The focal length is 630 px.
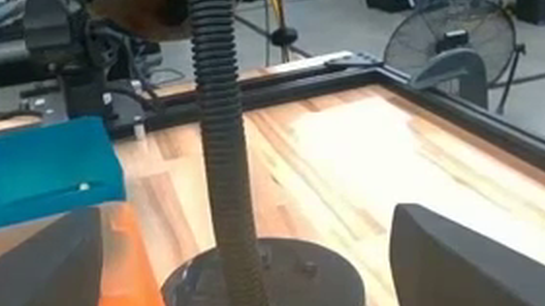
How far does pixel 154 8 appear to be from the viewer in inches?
14.84

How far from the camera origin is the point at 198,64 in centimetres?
29.3

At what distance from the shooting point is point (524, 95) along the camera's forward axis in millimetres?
3107

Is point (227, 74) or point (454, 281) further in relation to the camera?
point (227, 74)

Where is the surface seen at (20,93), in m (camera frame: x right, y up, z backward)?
(-0.436, 0.102, -1.036)

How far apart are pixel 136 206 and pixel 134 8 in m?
0.25

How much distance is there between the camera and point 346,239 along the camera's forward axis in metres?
0.49

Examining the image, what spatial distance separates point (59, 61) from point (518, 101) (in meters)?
2.72

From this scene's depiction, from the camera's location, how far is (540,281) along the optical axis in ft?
0.26

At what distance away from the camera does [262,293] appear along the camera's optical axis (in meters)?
0.34

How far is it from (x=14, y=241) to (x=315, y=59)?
0.58m

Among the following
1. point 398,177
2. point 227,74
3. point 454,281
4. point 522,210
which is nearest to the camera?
point 454,281

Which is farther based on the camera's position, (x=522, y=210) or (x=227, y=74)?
(x=522, y=210)

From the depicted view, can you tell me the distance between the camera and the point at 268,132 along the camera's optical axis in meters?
0.72

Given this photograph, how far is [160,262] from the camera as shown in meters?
0.49

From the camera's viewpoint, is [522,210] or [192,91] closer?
[522,210]

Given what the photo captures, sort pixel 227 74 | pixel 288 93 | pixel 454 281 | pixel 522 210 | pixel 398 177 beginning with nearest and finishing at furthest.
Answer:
pixel 454 281
pixel 227 74
pixel 522 210
pixel 398 177
pixel 288 93

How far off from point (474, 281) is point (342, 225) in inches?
16.93

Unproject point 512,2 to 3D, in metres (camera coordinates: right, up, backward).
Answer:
(1.575, 1.006, -4.360)

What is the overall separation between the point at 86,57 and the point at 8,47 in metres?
0.44

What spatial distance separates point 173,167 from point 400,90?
0.30 metres

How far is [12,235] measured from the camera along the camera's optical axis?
415mm

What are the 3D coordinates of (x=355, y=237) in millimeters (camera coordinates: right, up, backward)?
(61, -64, -495)
